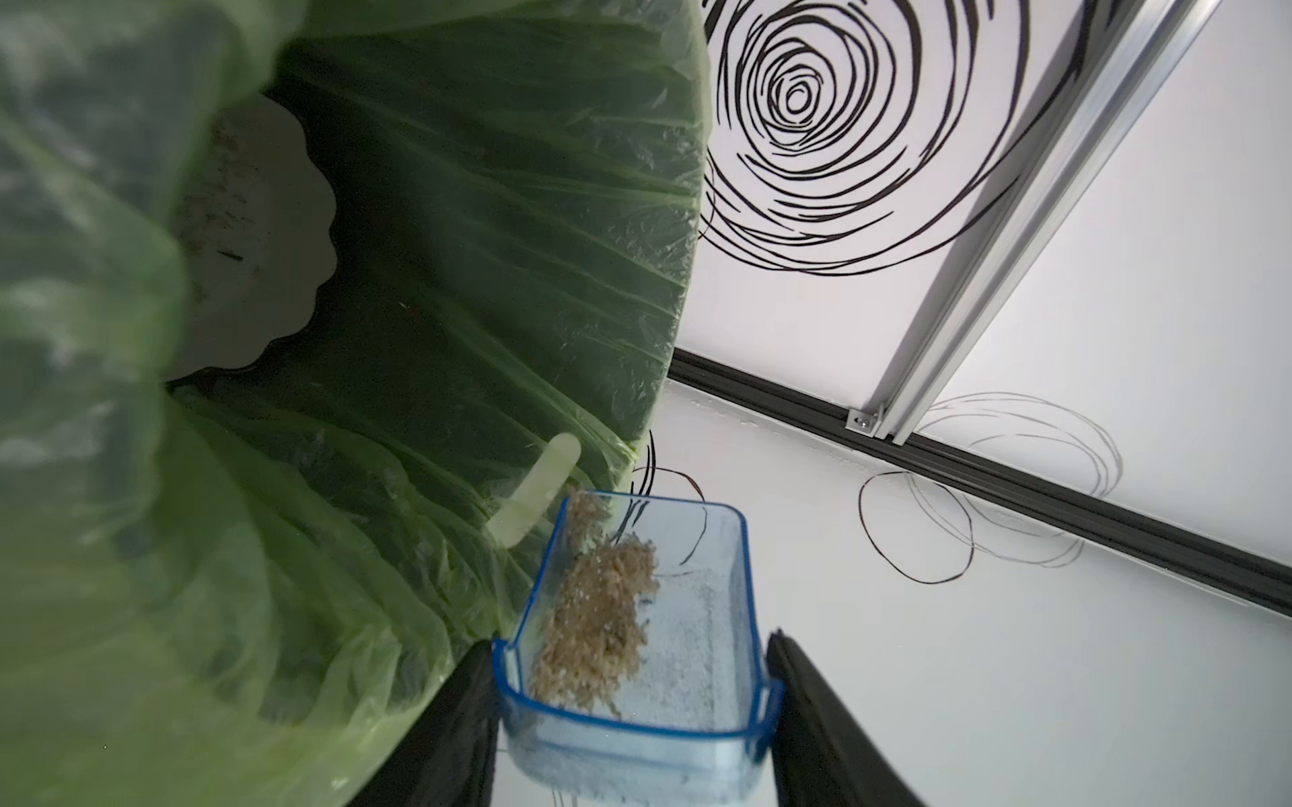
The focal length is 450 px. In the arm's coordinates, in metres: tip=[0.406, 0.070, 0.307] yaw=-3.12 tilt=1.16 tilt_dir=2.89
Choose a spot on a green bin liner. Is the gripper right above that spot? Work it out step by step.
Green bin liner: pixel (190, 578)
Where the gripper would land: (635, 659)
Error right in the image ≈ -0.032 m
Error up in the image ≈ 0.046 m
Image right, in the arm's axes = (cos(yaw), sin(yaw)) = (cos(-3.12), sin(-3.12)) = (-1.000, -0.022)
Image up, in the arm's axes = (-sin(yaw), cos(yaw)) = (0.022, -1.000)
Move = error right * image right + error up * image up = -0.032 * (-1.000, -0.022) + 0.046 * (0.022, -1.000) = (0.033, -0.045) m
Target = tip + move = (0.406, 0.070) + (0.033, -0.045) = (0.439, 0.025) m
Length of the move = sqrt(0.033^2 + (-0.045)^2) = 0.056 m
Lined up (within 0.02 m)? 0.056 >= 0.02, so no
